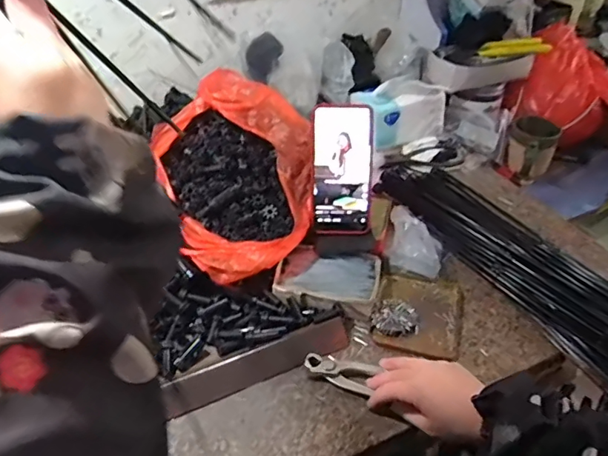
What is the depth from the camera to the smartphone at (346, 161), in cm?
65.3
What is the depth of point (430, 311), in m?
0.622
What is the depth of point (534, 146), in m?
0.881
